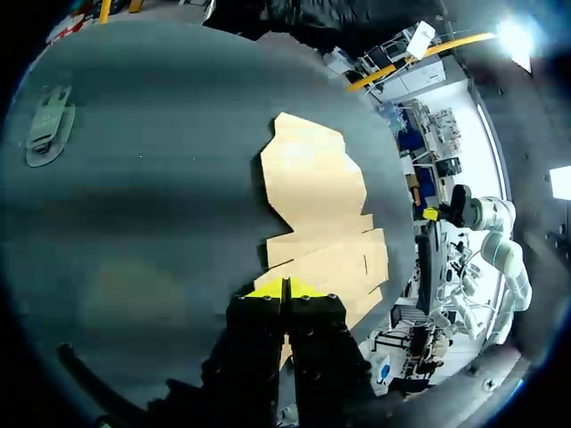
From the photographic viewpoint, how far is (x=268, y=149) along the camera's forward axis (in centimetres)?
24.3

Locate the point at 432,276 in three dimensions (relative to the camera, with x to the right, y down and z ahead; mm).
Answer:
(1108, 516, 1054)

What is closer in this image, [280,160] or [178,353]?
[178,353]

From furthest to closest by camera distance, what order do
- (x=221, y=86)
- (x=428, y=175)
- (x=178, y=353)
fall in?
(x=428, y=175)
(x=221, y=86)
(x=178, y=353)

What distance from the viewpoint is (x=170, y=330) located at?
0.133 m

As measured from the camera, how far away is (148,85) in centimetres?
14.7

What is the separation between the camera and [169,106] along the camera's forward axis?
16.6cm

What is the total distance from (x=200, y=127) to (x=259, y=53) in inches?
9.10

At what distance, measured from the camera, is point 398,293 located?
500mm

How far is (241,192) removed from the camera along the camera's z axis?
215 mm

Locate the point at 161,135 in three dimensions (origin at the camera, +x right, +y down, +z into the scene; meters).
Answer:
(-0.137, -0.080, 0.160)

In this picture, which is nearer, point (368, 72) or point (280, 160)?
point (280, 160)

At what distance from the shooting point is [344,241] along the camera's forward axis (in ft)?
1.066

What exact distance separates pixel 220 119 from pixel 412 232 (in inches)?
32.13

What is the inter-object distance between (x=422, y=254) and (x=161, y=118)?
1553mm

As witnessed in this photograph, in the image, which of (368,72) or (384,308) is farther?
(368,72)

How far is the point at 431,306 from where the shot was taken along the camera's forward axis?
3.500ft

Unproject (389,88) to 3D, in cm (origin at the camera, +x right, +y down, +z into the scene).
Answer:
(217.2, -256.7, 296.0)

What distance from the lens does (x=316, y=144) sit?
315mm

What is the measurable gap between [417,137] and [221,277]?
4602mm

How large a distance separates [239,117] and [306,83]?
223 millimetres

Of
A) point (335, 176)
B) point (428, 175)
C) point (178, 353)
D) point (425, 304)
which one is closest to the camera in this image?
point (178, 353)

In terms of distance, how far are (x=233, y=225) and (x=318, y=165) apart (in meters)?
0.180
